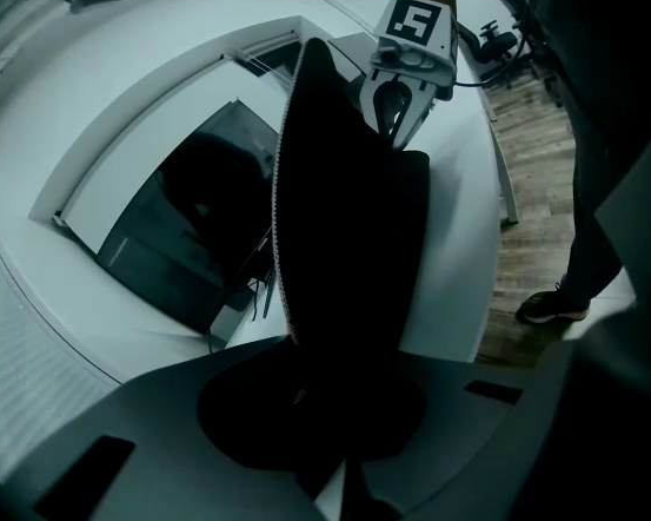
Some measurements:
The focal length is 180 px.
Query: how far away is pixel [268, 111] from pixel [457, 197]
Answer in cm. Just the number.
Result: 103.3
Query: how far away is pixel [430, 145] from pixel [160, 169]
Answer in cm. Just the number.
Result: 62.9
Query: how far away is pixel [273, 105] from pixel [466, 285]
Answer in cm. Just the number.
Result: 115.9
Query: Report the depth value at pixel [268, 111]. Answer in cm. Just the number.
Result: 75.4
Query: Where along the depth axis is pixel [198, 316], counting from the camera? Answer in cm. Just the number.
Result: 41.3
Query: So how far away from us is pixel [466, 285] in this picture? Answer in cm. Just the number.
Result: 14.4
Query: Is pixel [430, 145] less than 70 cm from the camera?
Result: Yes.
